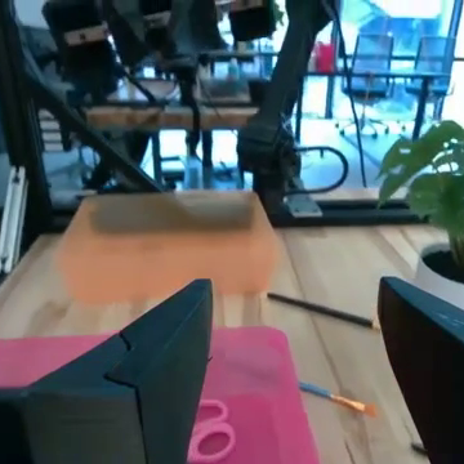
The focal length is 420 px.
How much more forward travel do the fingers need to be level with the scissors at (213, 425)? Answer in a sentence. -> Along the gripper's pointing direction, the scissors at (213, 425) lies ahead of the fingertips by 16.2 cm.
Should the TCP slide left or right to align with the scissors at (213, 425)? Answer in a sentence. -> The side of the gripper that the scissors at (213, 425) is on is the left.
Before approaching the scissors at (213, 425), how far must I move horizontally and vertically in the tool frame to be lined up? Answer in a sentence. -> The alignment correction needed for the scissors at (213, 425) in the tool frame is 5.2 cm to the left and 20.9 cm down.
